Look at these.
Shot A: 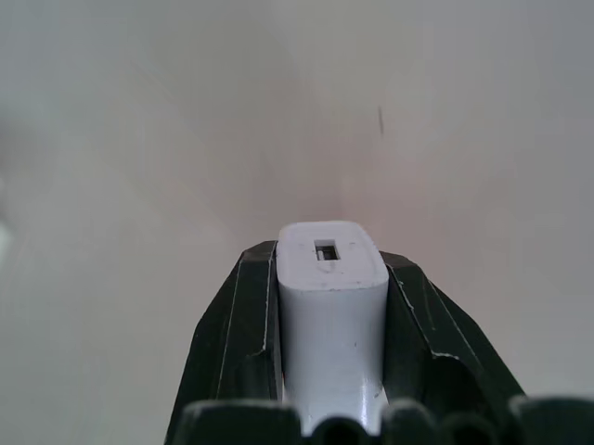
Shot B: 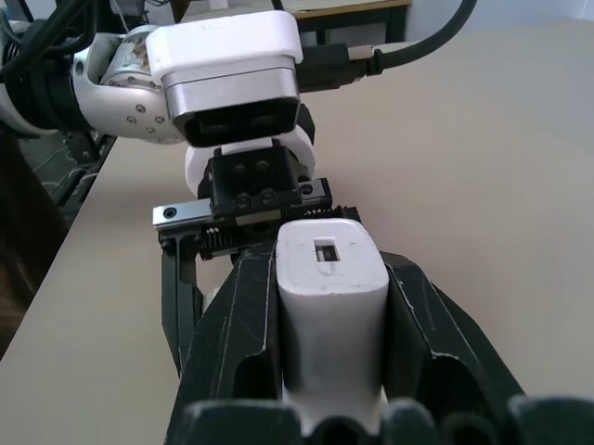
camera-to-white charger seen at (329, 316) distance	7 centimeters
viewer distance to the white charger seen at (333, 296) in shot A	7 centimeters
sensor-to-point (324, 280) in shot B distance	7 centimeters
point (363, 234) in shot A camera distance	9 centimeters
